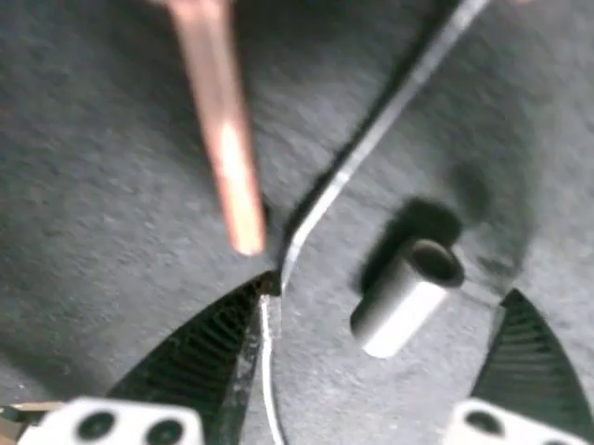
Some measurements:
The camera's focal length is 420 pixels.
Prompt: What's the distance from my viewpoint to pixel (159, 188)? Measure in cm. Answer in JSON.
Response: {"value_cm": 12.8}

Prompt: does pixel (209, 193) sit closer to the lens than pixel (44, 29) does
Answer in JSON.
Response: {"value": false}

Prompt: So how far away from us is pixel (438, 23) in this picture? Measure in cm. Answer in JSON.
Response: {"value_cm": 8.9}

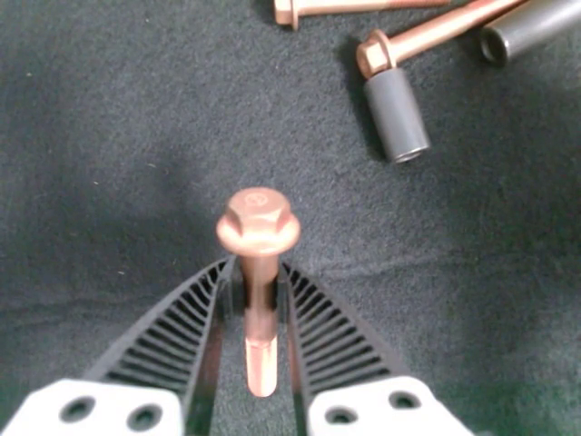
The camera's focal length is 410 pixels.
Prompt: What's the distance from my viewpoint to pixel (87, 115)? Measure in cm. Answer in JSON.
Response: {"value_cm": 17.9}

Prompt: So how far away from us is pixel (192, 15) in this picture? Measure in cm. Answer in JSON.
Response: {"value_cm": 18.0}

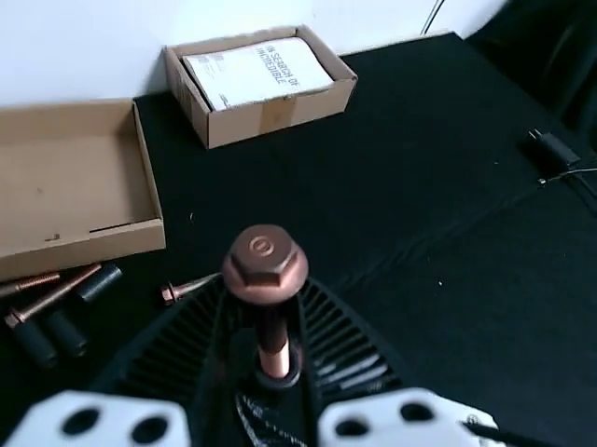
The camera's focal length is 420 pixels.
Prompt: What's the distance from my viewpoint to pixel (453, 358)? Measure in cm. Answer in JSON.
Response: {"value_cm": 35.0}

Prompt: So how far away from us is pixel (103, 66) in this picture? Measure in cm. Answer in JSON.
Response: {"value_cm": 39.6}

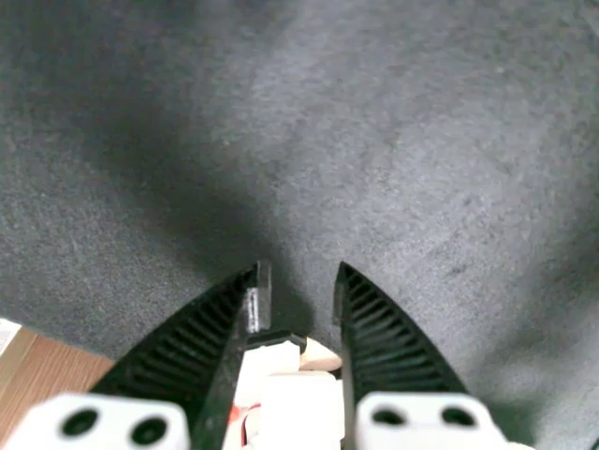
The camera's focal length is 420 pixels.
Prompt: What's the distance from my viewpoint to pixel (474, 205)? Measure in cm. Answer in JSON.
Response: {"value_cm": 19.3}

Prompt: So how far away from us is pixel (220, 244) in this picture? Measure in cm. Answer in JSON.
Response: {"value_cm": 20.7}

